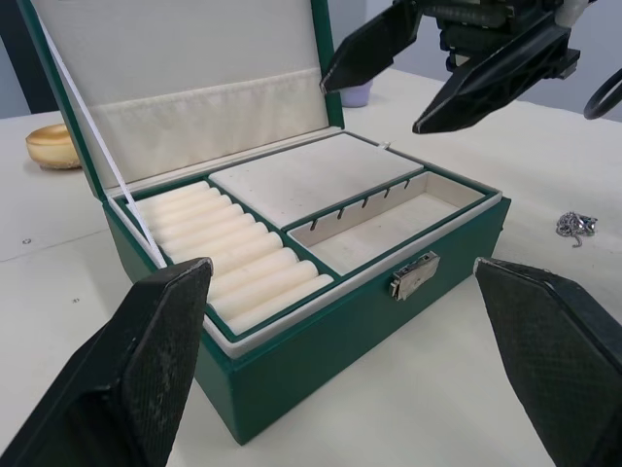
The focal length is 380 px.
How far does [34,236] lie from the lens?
332mm

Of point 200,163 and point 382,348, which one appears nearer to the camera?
point 382,348

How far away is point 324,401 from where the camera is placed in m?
0.202

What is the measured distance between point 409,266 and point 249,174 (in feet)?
0.540

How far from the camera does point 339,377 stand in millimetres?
214

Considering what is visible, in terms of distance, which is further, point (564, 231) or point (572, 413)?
point (564, 231)

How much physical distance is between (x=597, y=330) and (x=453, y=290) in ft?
0.708

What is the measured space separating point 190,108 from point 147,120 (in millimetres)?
37

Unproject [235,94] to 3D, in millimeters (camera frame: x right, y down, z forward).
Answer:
(-66, -119, 332)

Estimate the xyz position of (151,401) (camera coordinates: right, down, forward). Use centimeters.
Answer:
(-2.7, 2.8, 6.4)

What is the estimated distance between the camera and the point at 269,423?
18.7 centimetres

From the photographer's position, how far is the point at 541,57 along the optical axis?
0.151m

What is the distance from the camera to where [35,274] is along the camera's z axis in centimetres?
29.2

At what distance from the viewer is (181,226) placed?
0.851 ft

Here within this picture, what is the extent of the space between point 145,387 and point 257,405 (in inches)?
4.74

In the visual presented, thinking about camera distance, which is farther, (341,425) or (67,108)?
(67,108)

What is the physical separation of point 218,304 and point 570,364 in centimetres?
15.8

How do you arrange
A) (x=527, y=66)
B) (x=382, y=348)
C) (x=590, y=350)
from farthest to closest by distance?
1. (x=382, y=348)
2. (x=527, y=66)
3. (x=590, y=350)

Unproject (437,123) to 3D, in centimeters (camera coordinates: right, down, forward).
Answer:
(5.2, -4.5, 15.7)

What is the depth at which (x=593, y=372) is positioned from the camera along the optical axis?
0.199ft

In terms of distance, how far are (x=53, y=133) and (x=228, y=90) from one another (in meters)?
0.249

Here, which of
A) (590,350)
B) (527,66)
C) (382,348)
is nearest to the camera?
(590,350)

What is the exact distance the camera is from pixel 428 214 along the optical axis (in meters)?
0.299
